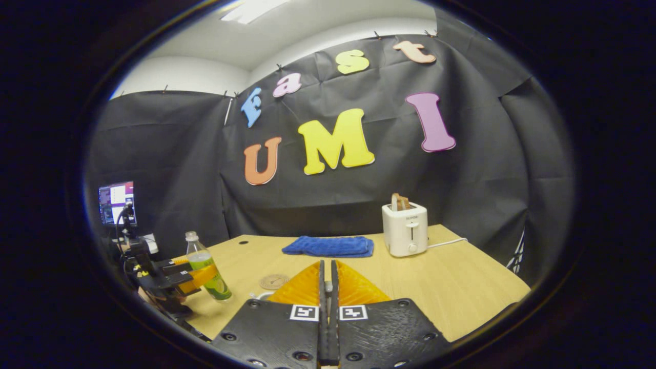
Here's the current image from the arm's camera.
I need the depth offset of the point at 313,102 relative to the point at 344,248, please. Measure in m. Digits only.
0.264

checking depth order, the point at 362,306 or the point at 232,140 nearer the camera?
point at 362,306

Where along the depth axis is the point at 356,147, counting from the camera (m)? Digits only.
0.692

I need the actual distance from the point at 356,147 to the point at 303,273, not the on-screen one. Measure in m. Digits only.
0.657

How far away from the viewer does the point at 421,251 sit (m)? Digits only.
0.398

